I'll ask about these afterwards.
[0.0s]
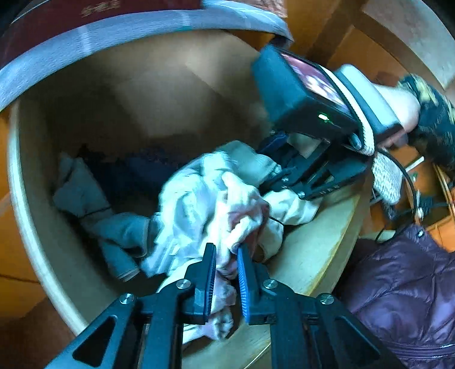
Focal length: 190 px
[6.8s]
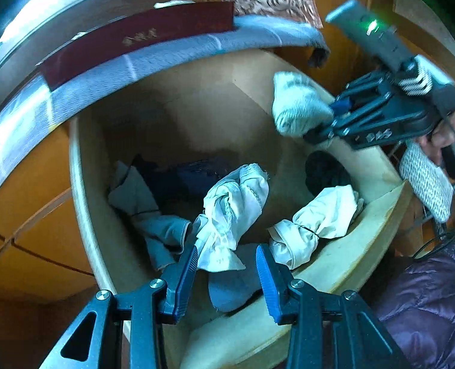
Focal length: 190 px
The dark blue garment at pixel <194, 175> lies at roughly 0.251 m from the camera.
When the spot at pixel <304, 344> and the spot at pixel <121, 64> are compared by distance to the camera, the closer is the spot at pixel <304, 344>.
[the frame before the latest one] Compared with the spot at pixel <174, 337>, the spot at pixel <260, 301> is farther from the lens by 0.024 m.
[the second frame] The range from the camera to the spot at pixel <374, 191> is 0.221 m.
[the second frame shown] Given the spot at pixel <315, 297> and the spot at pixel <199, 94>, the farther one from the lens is the spot at pixel <199, 94>.
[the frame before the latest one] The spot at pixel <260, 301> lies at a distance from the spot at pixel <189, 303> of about 0.031 m.
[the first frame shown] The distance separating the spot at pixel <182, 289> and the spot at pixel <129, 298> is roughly 0.025 m.
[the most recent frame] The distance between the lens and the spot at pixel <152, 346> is 0.038 m.
